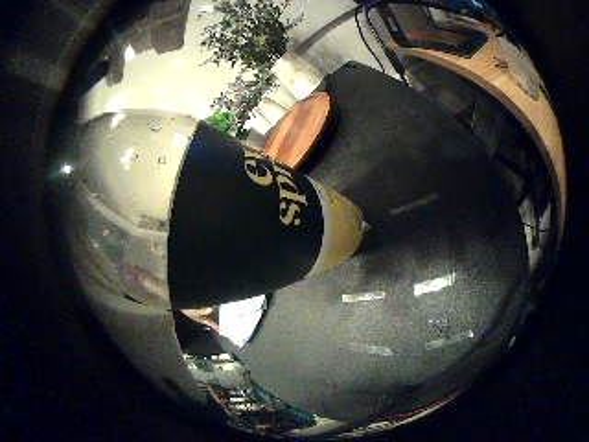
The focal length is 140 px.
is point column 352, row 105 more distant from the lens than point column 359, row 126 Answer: Yes
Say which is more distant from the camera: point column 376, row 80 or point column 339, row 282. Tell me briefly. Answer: That's point column 376, row 80.
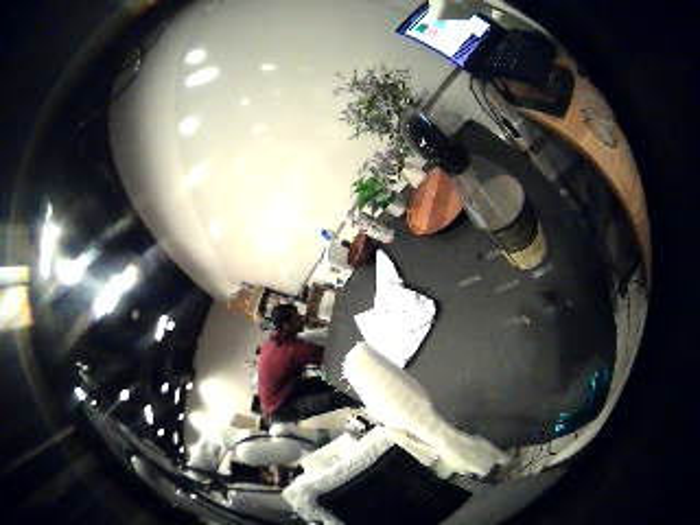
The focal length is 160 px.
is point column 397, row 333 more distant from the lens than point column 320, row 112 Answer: No
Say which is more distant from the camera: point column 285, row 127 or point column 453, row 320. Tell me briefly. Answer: That's point column 285, row 127.
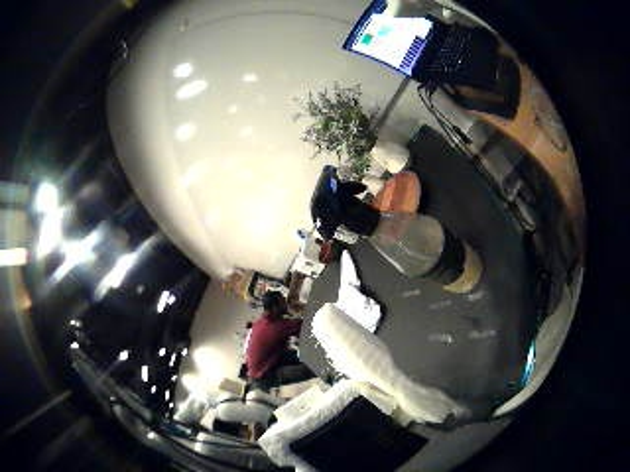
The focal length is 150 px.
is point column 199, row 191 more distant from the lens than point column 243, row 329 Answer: No
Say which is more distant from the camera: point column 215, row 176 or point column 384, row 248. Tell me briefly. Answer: That's point column 215, row 176.
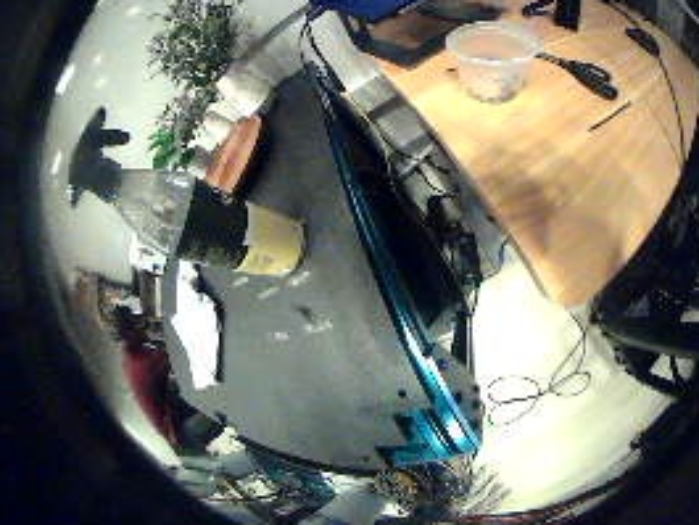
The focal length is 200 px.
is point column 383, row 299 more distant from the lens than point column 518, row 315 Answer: No
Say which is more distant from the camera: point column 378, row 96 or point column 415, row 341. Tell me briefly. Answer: That's point column 378, row 96.
